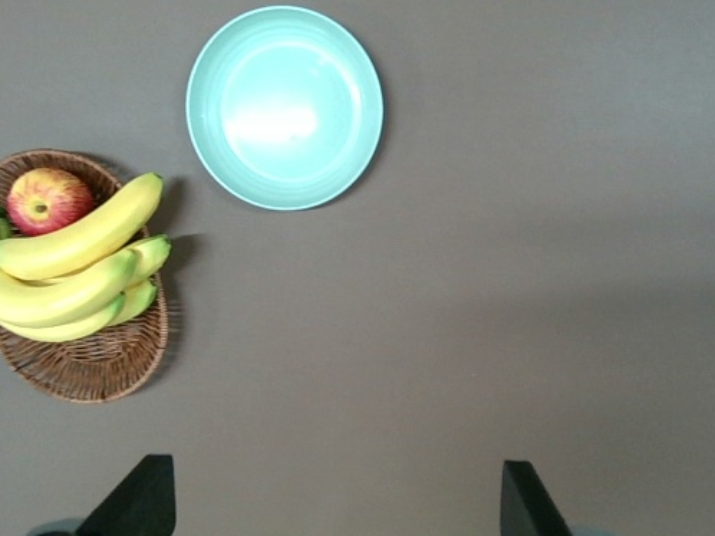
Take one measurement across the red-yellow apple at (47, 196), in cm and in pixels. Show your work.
Actual size ≈ 6.1 cm
Edges: (38, 169), (58, 229)
Size in pixels = √((58 − 38)² + (229 − 169)²) = 63 px
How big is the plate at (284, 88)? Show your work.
Actual size ≈ 19.7 cm
Edges: (213, 36), (355, 178)
Size in pixels = √((355 − 213)² + (178 − 36)²) = 201 px
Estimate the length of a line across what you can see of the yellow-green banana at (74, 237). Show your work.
Actual size ≈ 15.9 cm
Edges: (5, 269), (159, 200)
Size in pixels = √((159 − 5)² + (269 − 200)²) = 169 px
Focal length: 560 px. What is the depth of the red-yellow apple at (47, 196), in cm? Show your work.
Distance from the camera = focal length × actual size ÷ size in pixels = 560 × 6.1 ÷ 63 = 54.2 cm
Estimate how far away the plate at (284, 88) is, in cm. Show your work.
Distance from the camera = focal length × actual size ÷ size in pixels = 560 × 19.7 ÷ 201 = 54.9 cm
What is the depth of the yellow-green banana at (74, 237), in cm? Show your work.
Distance from the camera = focal length × actual size ÷ size in pixels = 560 × 15.9 ÷ 169 = 52.7 cm
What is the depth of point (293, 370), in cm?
63.7
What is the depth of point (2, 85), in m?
0.584
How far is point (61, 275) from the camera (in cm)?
53.4
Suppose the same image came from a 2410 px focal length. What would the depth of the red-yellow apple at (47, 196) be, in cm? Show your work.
Distance from the camera = focal length × actual size ÷ size in pixels = 2410 × 6.1 ÷ 63 = 233.3 cm
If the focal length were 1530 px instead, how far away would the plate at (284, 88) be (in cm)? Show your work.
Distance from the camera = focal length × actual size ÷ size in pixels = 1530 × 19.7 ÷ 201 = 150.0 cm
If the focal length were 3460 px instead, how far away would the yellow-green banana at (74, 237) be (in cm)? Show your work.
Distance from the camera = focal length × actual size ÷ size in pixels = 3460 × 15.9 ÷ 169 = 325.5 cm
